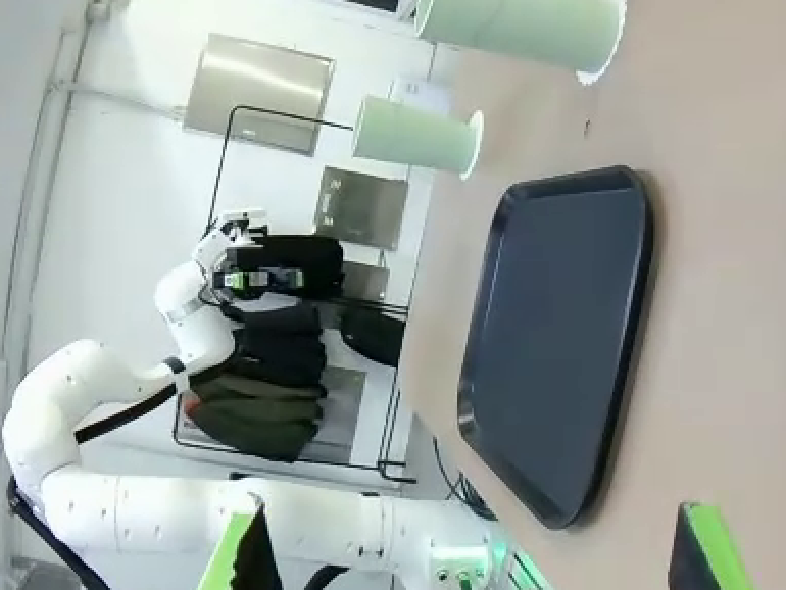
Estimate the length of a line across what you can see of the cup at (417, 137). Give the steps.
Physical size ≈ 7.3 cm
Opposite edges: (413, 164), (422, 110)
Size in the image = sqrt((422 - 413)^2 + (164 - 110)^2) = 55 px
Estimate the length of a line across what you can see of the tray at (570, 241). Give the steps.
Physical size ≈ 26.5 cm
Opposite edges: (520, 496), (586, 172)
Size in the image = sqrt((586 - 520)^2 + (496 - 172)^2) = 331 px
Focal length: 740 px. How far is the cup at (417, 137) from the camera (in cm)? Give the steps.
Depth = focal length * physical size / size in the image = 740 * 7.3 / 55 = 98.2 cm
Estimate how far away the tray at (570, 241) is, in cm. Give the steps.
Depth = focal length * physical size / size in the image = 740 * 26.5 / 331 = 59.2 cm
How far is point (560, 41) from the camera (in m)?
0.58
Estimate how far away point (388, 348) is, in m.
4.32
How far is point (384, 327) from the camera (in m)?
4.31
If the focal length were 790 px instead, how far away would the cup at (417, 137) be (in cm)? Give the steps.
Depth = focal length * physical size / size in the image = 790 * 7.3 / 55 = 104.9 cm
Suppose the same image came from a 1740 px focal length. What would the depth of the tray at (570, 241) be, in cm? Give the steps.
Depth = focal length * physical size / size in the image = 1740 * 26.5 / 331 = 139.3 cm
